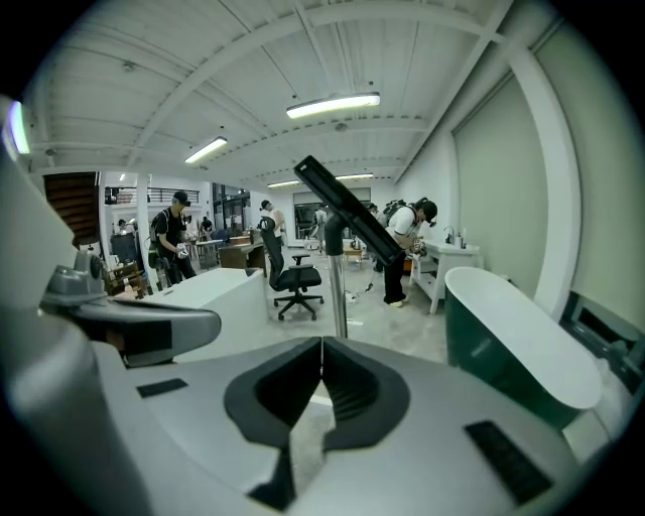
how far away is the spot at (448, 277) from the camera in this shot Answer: 96.2 centimeters
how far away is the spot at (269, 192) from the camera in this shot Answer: 462.2 centimeters
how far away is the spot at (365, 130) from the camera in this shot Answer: 218.2 centimeters
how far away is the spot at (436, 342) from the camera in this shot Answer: 112.3 centimeters
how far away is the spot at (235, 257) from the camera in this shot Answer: 232.5 centimeters
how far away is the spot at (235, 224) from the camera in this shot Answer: 439.1 centimeters
